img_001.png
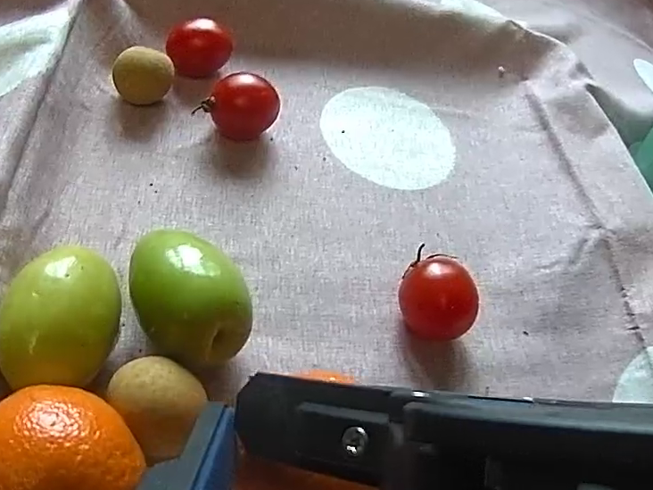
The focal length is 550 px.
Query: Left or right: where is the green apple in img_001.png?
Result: Left
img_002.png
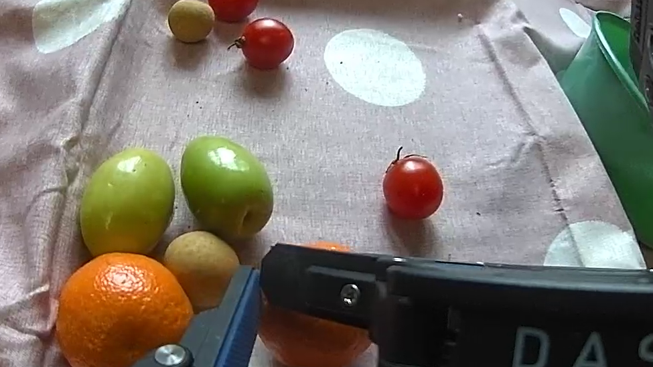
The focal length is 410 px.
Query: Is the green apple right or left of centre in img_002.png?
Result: Left
